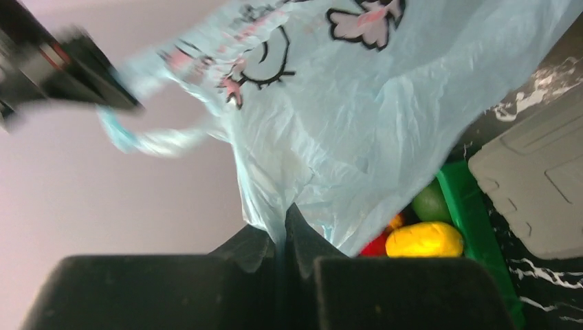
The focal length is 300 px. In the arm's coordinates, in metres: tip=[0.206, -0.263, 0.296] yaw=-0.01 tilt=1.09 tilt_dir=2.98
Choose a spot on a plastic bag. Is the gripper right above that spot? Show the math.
Plastic bag: pixel (361, 70)
Where the gripper would land: (549, 95)
Error right in the image ~ -0.029 m
Error up in the image ~ 0.045 m
Image right, in the arm's axes = (cos(yaw), sin(yaw)) = (cos(-0.01), sin(-0.01)) = (1.000, -0.010)
Image up, in the arm's axes = (-sin(yaw), cos(yaw)) = (0.010, 1.000)
Move = error right * image right + error up * image up = -0.029 * (1.000, -0.010) + 0.045 * (0.010, 1.000) = (-0.029, 0.045) m
Target = tip + move = (0.206, -0.263) + (-0.029, 0.045) = (0.177, -0.218) m
Distance to move = sqrt((-0.029)**2 + 0.045**2) = 0.054 m
Lined up (within 0.02 m)? 0.054 >= 0.02, so no
